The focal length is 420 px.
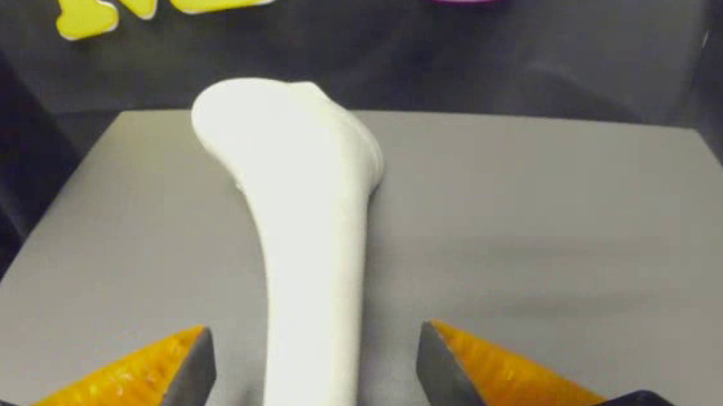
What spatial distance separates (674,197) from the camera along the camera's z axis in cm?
25.3

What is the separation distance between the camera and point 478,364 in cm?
11.7

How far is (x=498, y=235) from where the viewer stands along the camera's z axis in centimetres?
23.8

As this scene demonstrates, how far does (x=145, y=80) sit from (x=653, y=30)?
0.80 meters

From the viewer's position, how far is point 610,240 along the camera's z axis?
0.23 metres

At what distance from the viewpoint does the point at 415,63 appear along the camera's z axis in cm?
60.3

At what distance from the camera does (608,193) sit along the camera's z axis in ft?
0.85

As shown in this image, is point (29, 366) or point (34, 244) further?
point (34, 244)

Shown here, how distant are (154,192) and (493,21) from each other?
0.54 meters

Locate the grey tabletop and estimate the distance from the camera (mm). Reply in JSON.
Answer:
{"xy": [581, 240], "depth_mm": 232}

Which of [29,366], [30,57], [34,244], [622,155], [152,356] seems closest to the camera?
[152,356]

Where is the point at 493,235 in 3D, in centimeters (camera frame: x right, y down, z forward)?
(7.7, 2.2, 23.8)

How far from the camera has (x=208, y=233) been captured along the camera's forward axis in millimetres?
240

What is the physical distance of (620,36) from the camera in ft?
1.71

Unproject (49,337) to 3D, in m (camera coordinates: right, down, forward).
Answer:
(-0.174, 0.093, 0.181)

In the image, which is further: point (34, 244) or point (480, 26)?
point (480, 26)

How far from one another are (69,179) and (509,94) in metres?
0.65

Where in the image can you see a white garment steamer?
(309, 267)

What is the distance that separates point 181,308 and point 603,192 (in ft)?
0.91
